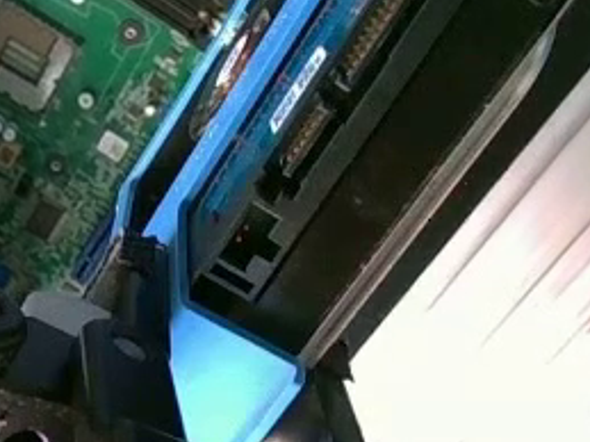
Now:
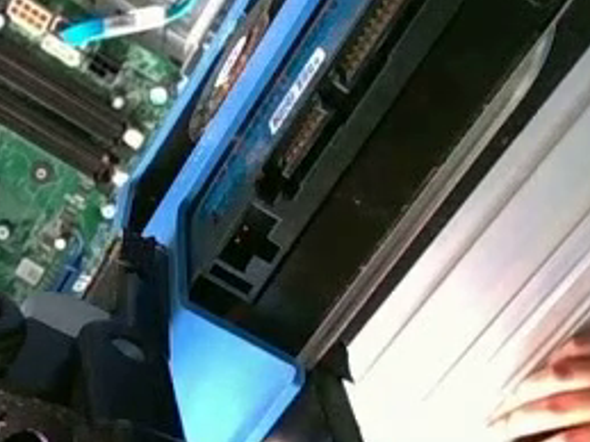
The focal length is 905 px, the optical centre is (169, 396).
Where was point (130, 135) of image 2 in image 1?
out of view
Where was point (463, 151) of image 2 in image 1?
moved
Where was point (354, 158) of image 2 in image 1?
moved
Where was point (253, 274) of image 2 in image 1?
moved
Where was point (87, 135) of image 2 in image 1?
out of view
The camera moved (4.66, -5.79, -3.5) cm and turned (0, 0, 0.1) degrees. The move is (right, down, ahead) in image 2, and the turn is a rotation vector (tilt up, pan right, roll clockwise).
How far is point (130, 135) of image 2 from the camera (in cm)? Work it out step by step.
Same point in image 1: out of view, so can't triangulate
Depth ~ 43.0 cm
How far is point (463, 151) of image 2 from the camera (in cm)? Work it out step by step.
Same point in image 1: it moved, so can't triangulate
Depth ~ 14.0 cm
